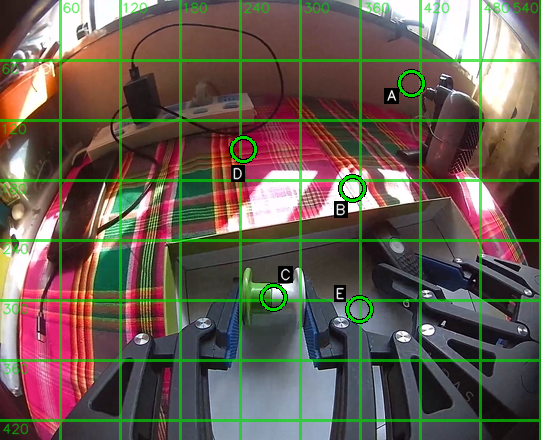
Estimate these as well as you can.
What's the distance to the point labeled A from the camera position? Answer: 30.7 cm.
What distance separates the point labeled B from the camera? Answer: 19.0 cm.
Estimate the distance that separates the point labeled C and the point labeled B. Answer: 14.0 cm.
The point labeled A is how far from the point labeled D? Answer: 44.4 cm.
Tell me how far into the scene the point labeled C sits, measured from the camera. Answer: 10.1 cm.
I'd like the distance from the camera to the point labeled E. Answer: 12.4 cm.
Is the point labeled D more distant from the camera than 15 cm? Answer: Yes.
